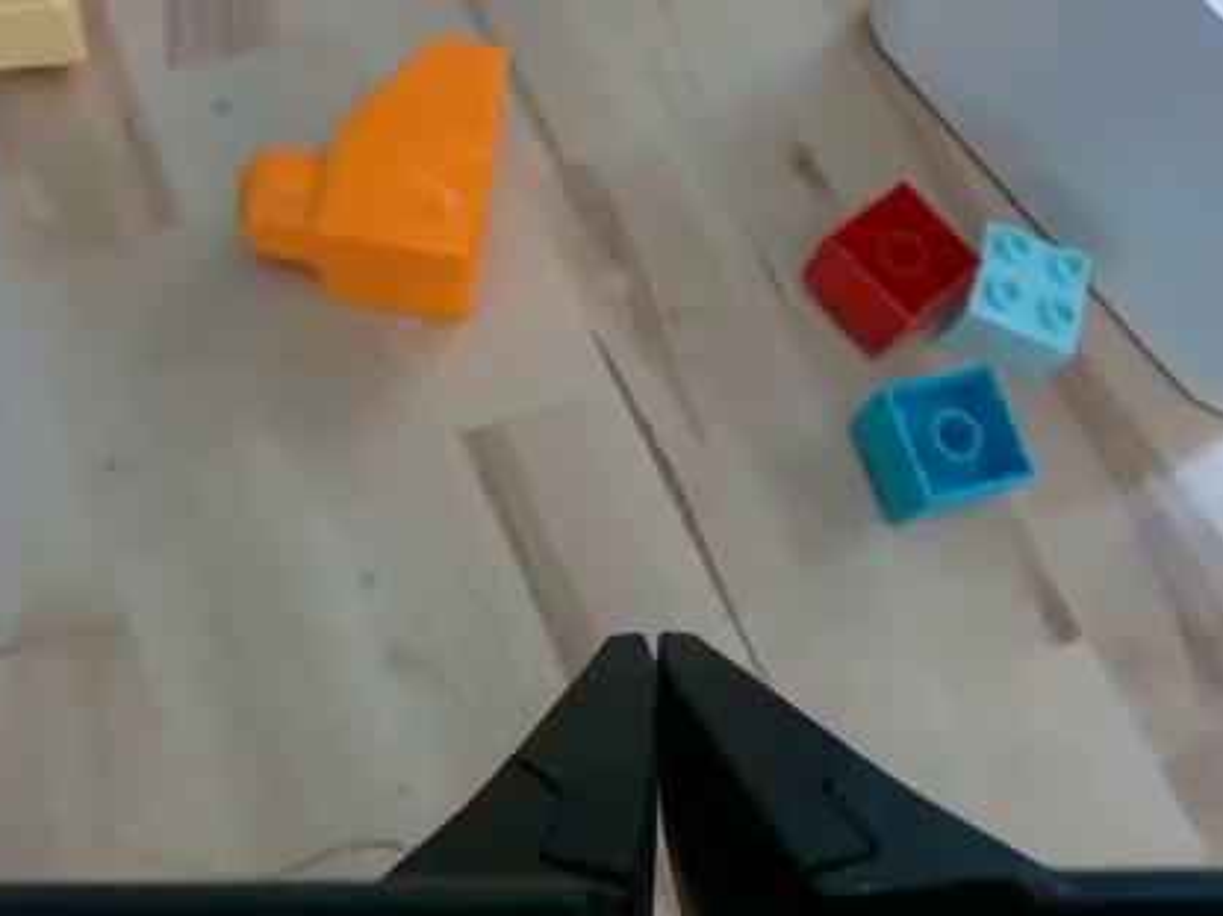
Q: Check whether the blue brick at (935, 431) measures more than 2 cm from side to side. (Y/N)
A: Y
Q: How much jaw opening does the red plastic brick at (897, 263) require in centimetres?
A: It measures about 3.9 cm.
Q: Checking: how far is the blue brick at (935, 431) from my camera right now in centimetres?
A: The camera is 23.7 cm from the blue brick at (935, 431).
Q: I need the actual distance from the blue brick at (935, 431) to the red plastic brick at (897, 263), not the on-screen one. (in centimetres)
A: About 5.3 cm.
